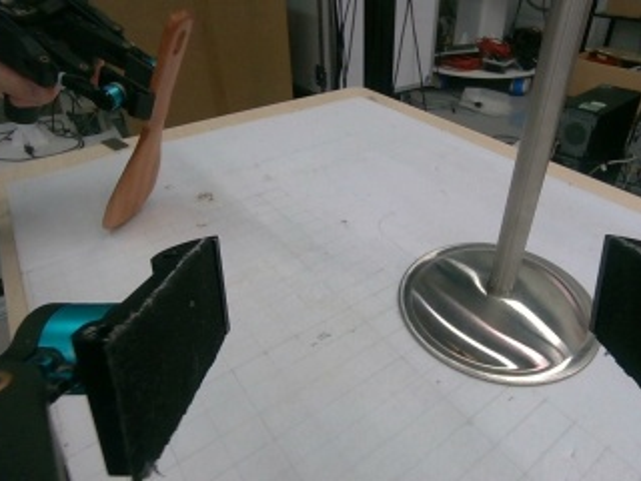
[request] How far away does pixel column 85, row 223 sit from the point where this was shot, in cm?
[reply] Roughly 44.3 centimetres from the viewpoint.
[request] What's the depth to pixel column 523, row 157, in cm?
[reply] It's about 24.4 centimetres away.
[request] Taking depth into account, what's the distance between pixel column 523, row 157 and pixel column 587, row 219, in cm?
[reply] About 21.6 centimetres apart.
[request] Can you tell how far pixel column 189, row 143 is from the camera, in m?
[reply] It's about 0.597 metres away.
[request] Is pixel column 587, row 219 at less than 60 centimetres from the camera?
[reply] Yes
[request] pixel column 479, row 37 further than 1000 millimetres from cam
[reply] Yes
